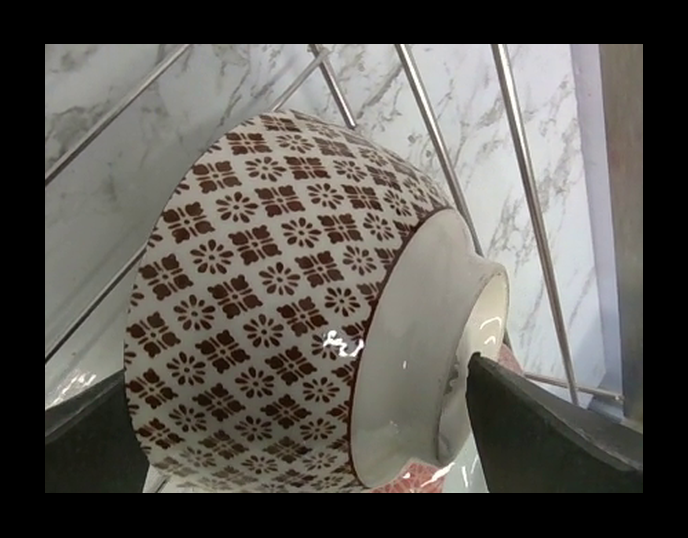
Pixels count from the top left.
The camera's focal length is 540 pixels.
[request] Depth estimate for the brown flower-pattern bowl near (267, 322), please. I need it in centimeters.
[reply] Depth: 9.8 cm.
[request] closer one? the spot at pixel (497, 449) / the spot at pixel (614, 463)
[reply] Looks like the spot at pixel (614, 463).
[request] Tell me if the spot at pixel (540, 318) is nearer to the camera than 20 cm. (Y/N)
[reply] N
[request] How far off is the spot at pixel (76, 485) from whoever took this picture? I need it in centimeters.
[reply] It's about 9.3 cm away.
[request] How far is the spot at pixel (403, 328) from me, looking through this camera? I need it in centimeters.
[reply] Depth: 10.8 cm.
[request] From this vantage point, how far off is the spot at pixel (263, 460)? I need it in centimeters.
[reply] Looks like 10.6 cm.
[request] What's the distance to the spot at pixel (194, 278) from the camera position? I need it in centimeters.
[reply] The depth is 9.8 cm.
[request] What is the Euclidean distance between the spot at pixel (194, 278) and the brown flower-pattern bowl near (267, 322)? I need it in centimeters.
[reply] Estimated: 1.6 cm.
